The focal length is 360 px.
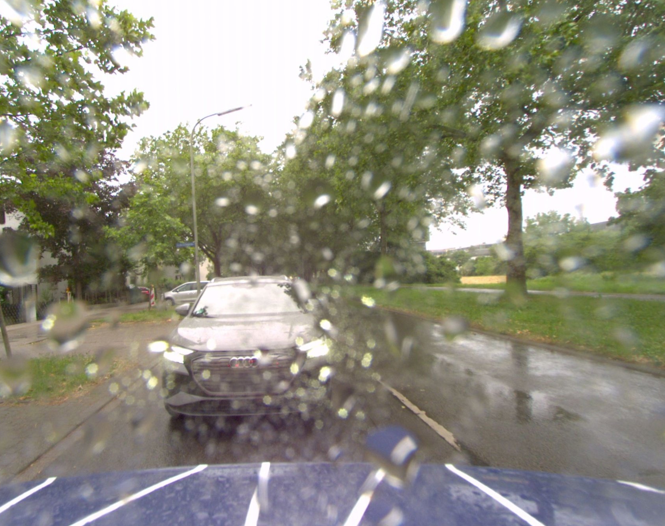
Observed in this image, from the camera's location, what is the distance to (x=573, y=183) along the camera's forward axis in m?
17.3

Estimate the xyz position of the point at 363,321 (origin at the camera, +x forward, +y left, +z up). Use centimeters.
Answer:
(1332, -93, -216)

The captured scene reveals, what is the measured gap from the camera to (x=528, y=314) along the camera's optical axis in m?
11.9

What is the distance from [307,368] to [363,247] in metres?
66.1

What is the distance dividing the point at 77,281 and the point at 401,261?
4406cm

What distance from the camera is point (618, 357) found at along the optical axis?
22.3 feet

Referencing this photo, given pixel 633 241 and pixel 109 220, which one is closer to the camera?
pixel 109 220

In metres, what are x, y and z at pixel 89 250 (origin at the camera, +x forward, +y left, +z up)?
(22.50, 17.27, 0.93)

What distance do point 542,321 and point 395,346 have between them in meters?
4.41

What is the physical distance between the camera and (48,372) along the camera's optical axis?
540 centimetres

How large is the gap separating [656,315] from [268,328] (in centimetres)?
1065

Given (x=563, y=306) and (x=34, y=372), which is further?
(x=563, y=306)

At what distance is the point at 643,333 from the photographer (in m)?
8.46

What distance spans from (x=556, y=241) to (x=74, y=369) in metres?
56.7

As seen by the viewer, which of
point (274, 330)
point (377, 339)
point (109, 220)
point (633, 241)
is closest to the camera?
point (274, 330)

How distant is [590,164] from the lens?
11402mm

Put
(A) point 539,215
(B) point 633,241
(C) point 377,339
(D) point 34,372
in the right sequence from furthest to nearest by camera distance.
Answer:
(A) point 539,215, (B) point 633,241, (C) point 377,339, (D) point 34,372

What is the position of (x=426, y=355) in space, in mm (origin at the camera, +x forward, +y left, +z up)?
(7760, -1812, -1922)

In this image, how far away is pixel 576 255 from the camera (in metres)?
50.2

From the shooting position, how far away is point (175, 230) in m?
14.9

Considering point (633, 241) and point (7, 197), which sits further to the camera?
point (633, 241)

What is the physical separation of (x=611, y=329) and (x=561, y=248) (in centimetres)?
4679

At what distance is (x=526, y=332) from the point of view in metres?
9.27
